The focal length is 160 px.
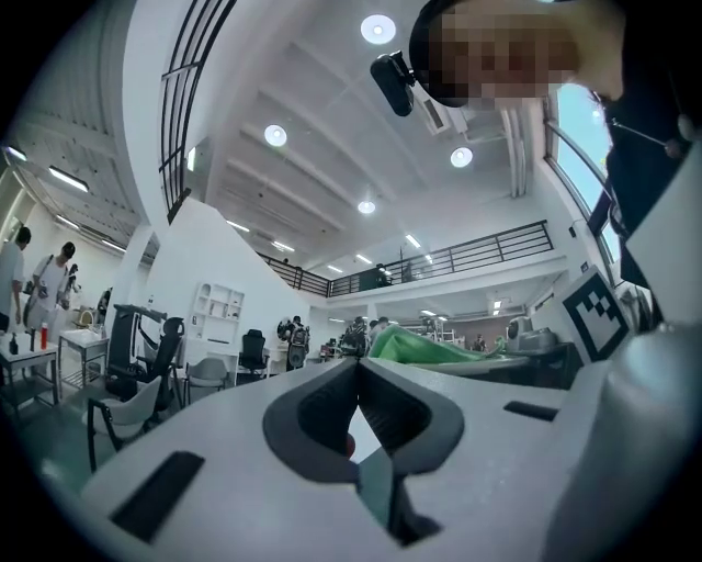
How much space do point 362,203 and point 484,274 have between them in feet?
11.65

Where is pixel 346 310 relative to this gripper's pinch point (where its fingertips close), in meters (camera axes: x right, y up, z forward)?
(-0.309, -1.190, 6.158)

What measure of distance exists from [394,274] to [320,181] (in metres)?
3.94

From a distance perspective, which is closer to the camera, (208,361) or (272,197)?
(208,361)

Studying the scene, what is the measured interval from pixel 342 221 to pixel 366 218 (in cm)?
102.9

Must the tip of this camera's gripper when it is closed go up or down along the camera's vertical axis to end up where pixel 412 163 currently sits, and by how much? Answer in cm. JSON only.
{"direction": "up", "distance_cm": 337.7}

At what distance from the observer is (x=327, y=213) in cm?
634.3

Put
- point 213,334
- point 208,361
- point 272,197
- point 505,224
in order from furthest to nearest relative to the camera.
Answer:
point 272,197
point 505,224
point 213,334
point 208,361

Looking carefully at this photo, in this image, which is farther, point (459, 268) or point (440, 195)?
point (440, 195)

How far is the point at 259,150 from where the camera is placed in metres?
3.84

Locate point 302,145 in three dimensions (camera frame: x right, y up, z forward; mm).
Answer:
(-1467, 3758, 3846)

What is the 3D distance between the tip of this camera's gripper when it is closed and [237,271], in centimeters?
401.5

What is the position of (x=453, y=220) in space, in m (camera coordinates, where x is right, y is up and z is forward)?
(3.040, 1.763, 4.465)

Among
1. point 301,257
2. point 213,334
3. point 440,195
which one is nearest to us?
point 213,334

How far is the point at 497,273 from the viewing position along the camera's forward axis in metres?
2.92

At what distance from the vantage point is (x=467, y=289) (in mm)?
3341

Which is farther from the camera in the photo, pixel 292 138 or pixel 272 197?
pixel 272 197

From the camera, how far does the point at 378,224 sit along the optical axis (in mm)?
6025

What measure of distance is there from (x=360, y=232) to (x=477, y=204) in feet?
13.99

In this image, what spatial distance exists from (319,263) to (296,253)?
1.76m

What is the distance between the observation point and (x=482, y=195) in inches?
150.99

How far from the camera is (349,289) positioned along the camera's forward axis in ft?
20.13

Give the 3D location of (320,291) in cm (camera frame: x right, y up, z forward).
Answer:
(-139.4, -57.8, 687.5)

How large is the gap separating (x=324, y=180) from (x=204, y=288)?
4.56m

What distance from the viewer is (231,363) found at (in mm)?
2534

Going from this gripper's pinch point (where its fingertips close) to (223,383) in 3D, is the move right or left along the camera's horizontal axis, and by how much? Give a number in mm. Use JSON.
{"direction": "left", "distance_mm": 1581}

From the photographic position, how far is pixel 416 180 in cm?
465.3
